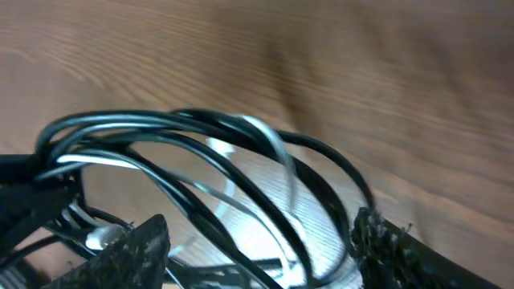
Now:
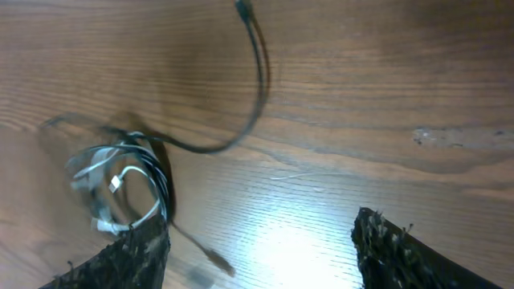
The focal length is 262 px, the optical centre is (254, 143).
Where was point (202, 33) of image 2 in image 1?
[321, 33]
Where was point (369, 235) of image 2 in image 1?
on the gripper
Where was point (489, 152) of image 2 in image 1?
out of view
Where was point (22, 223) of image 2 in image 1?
hidden
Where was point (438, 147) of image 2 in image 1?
out of view
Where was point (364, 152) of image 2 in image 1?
[480, 204]
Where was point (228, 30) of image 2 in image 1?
[353, 37]
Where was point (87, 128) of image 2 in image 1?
[159, 97]
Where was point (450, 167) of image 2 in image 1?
out of view
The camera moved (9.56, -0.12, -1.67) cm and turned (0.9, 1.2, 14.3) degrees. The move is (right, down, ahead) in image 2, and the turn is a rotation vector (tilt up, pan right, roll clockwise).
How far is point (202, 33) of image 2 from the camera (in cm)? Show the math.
Same point in image 1: (321, 33)
Lens distortion: small
Corrected for the turn = (321, 33) rotated by (-0.9, -1.2, -14.3) degrees = (286, 26)
Shift in x = 286 − 202 = 84 px
Pixels from centre = 286 − 254 = 32 px
Depth = (focal length × move right − pixels from centre × move ahead) / shift = (262 × 9.56 − 32 × (-1.67)) / 84 = (2504.72 − (-53.44)) / 84 = 2558.16 / 84 = 30.5 cm
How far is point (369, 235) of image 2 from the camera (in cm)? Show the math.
Same point in image 1: it moves with the camera, so can't triangulate
Depth ≈ 8.6 cm
